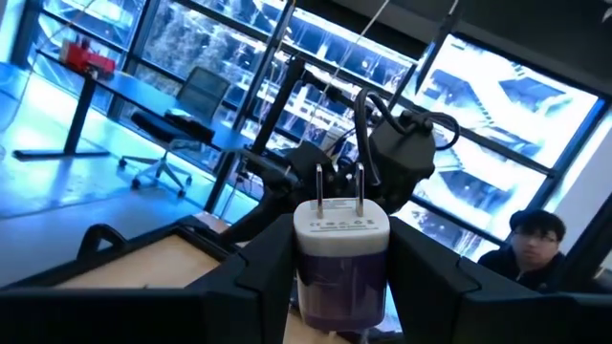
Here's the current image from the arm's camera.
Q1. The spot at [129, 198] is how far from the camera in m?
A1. Looks like 2.45 meters.

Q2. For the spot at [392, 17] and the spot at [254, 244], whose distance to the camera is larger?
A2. Probably the spot at [392, 17].

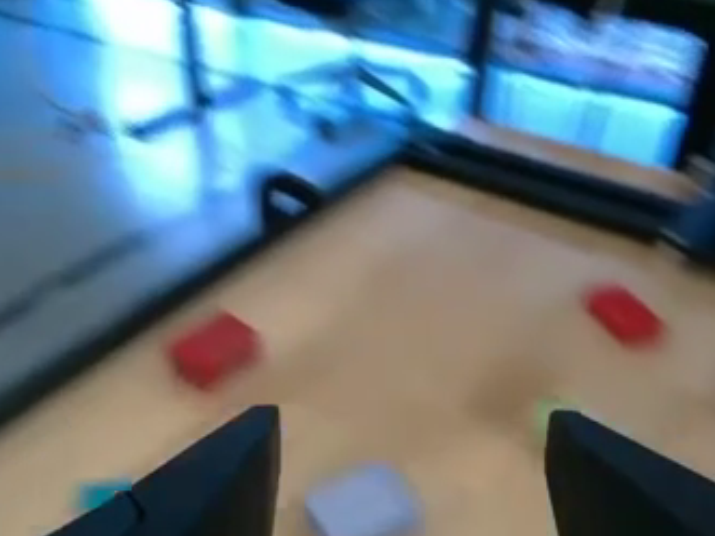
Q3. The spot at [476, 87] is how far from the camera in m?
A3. Looks like 2.36 meters.

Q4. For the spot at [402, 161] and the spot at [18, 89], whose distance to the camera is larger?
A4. Probably the spot at [18, 89].

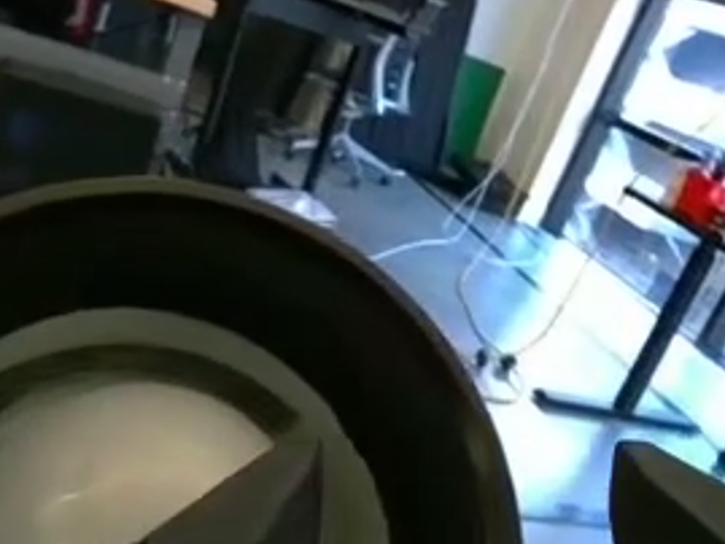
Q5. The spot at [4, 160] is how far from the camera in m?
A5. Looks like 2.56 meters.

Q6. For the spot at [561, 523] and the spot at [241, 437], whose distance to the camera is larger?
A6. Probably the spot at [561, 523].

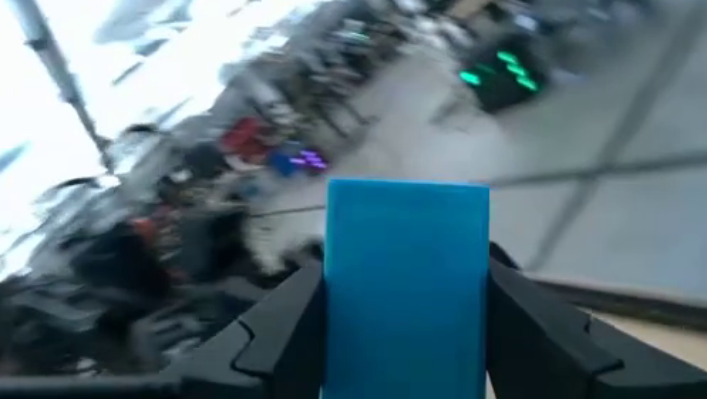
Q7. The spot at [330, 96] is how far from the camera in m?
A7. Looks like 5.48 meters.

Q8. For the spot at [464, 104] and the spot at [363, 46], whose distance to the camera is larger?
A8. Probably the spot at [363, 46].

